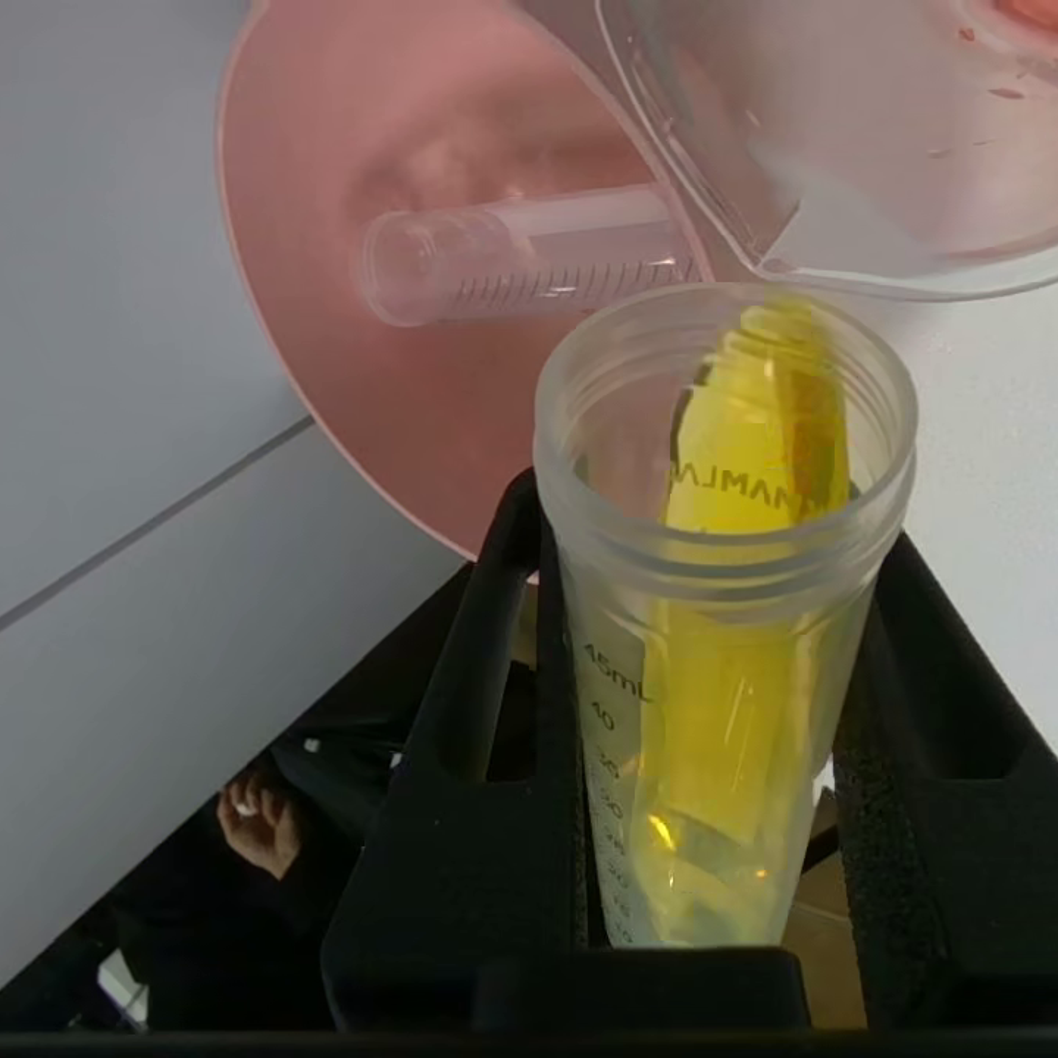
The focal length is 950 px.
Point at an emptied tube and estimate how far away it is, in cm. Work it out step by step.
Position in the image: (519, 260)
Endpoints: (518, 198), (531, 315)
Size in the image = sqrt((531 - 518)^2 + (315 - 198)^2) = 118 px
Physical size: about 3.1 cm
Depth = focal length * physical size / size in the image = 950 * 3.1 / 118 = 25.0 cm
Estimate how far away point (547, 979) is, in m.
0.062
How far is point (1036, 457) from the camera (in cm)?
24.0
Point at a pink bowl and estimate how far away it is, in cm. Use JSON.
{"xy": [328, 293], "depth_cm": 26.7}
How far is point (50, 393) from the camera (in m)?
0.306
